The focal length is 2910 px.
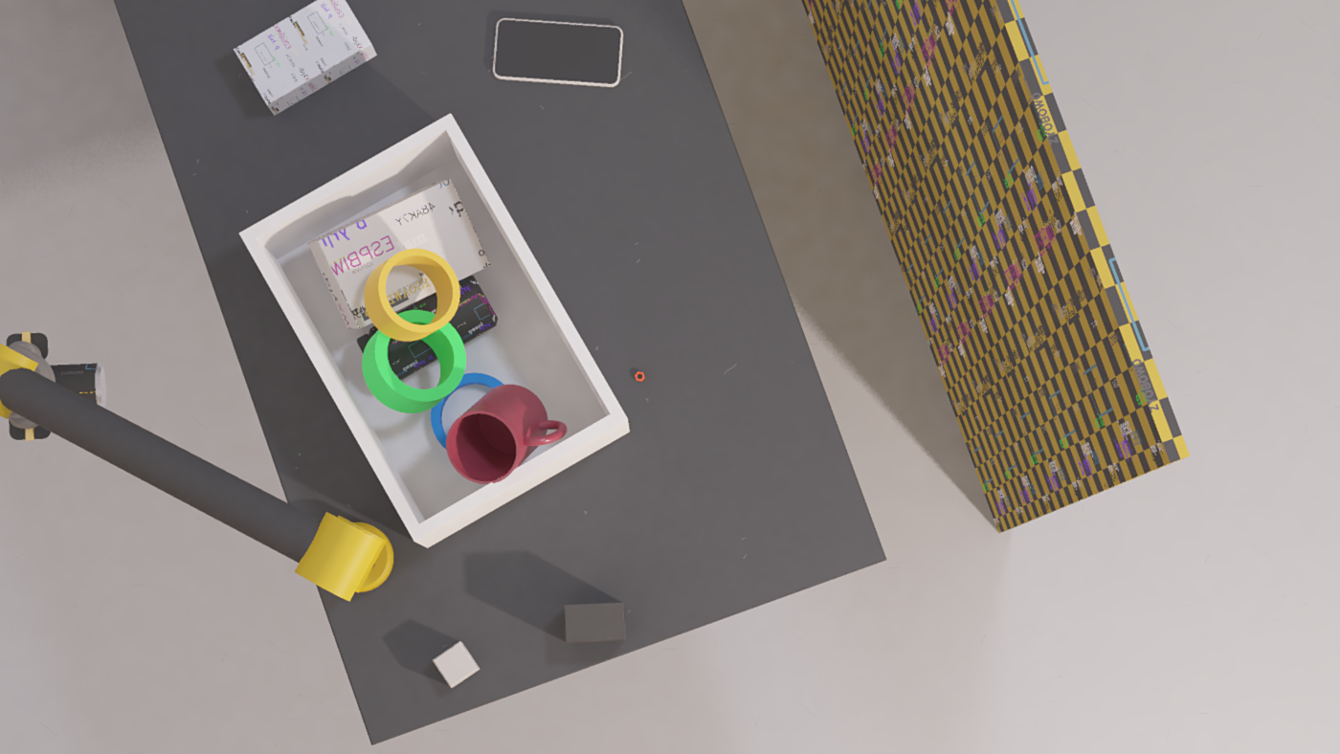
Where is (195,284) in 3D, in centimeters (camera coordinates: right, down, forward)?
(-67.8, -13.2, 416.1)

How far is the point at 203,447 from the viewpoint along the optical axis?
4.138 metres

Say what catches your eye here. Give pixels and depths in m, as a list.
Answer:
- mug (500, 433): 3.178 m
- box (391, 234): 3.166 m

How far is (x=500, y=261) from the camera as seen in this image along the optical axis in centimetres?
327.6

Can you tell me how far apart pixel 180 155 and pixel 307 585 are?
992mm

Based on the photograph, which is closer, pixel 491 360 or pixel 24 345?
pixel 24 345

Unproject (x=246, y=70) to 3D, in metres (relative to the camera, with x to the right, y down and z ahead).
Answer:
(-0.471, -0.341, 3.238)

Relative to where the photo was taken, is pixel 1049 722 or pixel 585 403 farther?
pixel 1049 722

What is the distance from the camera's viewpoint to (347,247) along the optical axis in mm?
3152

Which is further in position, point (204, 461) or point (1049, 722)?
point (1049, 722)

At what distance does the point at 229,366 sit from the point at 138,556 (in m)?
0.297

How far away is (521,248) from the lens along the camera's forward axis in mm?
3109

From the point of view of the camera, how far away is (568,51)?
329.4 centimetres

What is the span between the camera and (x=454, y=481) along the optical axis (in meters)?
3.251

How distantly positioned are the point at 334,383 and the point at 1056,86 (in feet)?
4.888

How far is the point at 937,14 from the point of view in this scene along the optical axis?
311.5 centimetres

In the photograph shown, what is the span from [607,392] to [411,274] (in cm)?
26.4

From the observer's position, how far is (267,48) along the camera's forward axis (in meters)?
3.240
